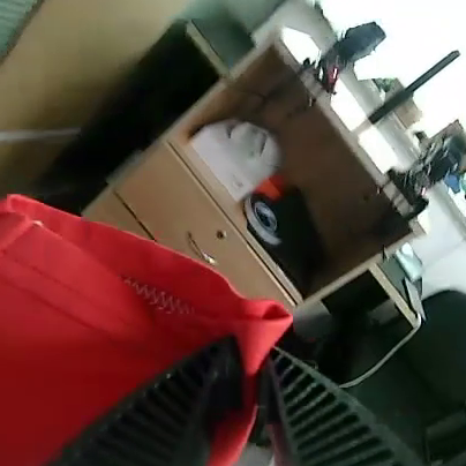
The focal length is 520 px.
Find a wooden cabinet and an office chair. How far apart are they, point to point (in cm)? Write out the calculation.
Wooden cabinet: pixel (277, 151), depth ≈ 134.4 cm
Office chair: pixel (450, 347), depth ≈ 193.5 cm
Difference across the image ≈ 87.0 cm
Depth difference = 193.5 − 134.4 = 59.1 cm
Distance = √(difference across the image² + depth difference²) = √(87.0² + 59.1²) = 105.2 cm
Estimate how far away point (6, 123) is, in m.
1.371
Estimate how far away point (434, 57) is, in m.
2.243
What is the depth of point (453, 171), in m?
1.111
